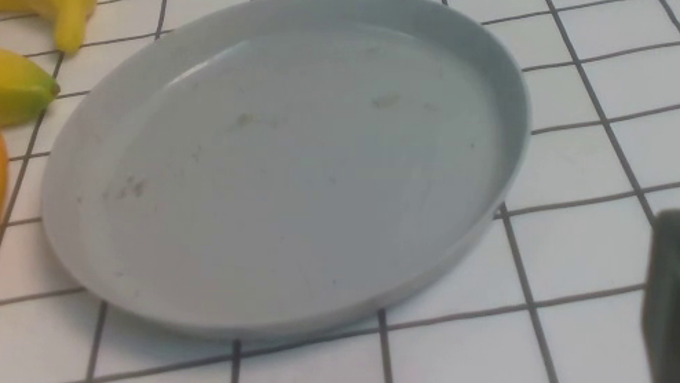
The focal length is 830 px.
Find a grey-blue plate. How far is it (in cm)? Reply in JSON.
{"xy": [291, 159], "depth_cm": 33.9}
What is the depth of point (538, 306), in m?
0.272
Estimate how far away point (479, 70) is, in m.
0.357
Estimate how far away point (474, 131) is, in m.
0.335
